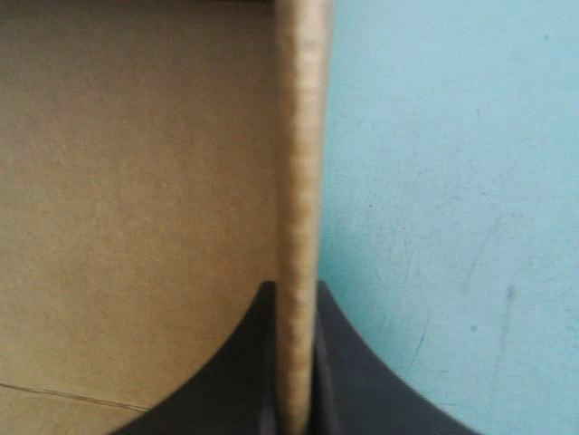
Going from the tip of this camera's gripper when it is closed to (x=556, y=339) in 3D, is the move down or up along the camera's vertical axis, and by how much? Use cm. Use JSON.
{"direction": "down", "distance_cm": 6.9}

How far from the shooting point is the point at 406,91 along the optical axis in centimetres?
38.7

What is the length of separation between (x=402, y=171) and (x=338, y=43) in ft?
0.441

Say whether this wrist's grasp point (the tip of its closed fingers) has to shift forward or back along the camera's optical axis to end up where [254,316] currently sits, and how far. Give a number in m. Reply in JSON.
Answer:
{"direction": "back", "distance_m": 0.024}

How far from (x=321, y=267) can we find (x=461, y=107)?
0.178 metres

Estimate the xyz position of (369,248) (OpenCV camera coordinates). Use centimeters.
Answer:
(6.5, 4.2, 35.6)

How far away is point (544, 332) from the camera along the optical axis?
1.056ft

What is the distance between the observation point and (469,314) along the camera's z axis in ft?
1.090

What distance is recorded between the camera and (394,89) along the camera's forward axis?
1.275ft

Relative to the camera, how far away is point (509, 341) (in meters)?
0.324

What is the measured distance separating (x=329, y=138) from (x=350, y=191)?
0.168ft

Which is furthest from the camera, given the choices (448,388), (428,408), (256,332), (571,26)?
(571,26)

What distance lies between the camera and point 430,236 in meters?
0.351

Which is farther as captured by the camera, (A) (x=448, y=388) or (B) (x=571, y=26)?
(B) (x=571, y=26)

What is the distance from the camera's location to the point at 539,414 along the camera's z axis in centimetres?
30.9

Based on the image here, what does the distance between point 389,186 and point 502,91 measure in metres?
0.124

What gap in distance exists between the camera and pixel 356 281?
0.351 meters

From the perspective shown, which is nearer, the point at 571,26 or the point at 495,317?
the point at 495,317

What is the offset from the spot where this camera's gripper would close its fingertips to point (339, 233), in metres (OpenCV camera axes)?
(0.040, -0.002, 0.241)

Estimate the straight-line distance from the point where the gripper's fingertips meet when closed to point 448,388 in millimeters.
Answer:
251

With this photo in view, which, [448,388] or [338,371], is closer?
[338,371]

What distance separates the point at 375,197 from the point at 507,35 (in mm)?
182

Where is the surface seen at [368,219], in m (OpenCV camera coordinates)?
(0.065, 0.019, 0.362)

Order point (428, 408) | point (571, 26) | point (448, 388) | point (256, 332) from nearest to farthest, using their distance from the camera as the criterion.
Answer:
point (428, 408) < point (256, 332) < point (448, 388) < point (571, 26)

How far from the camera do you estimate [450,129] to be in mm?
372

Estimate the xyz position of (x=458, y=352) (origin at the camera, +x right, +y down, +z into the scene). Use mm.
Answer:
(123, 113, 327)

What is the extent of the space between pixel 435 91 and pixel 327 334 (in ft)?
1.099
